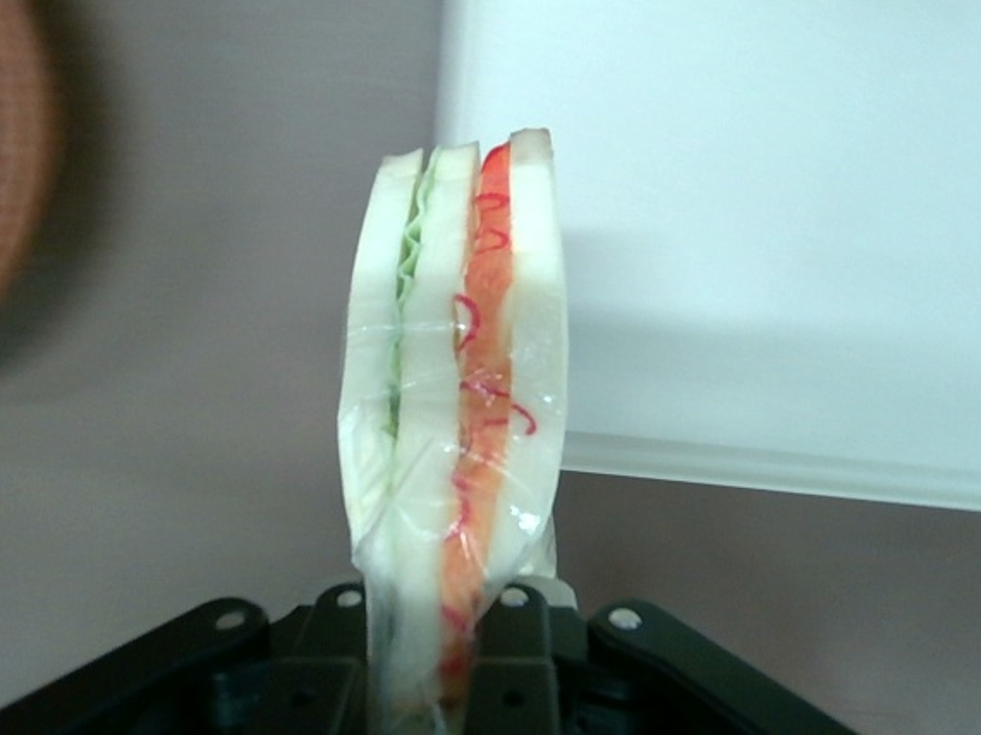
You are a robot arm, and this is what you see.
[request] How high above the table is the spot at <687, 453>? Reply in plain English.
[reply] Relative to the table, the height of the spot at <687, 453> is 0.0 centimetres.
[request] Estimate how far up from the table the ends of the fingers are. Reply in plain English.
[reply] The fingertips are 19.2 centimetres off the table.
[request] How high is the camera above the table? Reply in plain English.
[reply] The camera is 33.8 centimetres above the table.
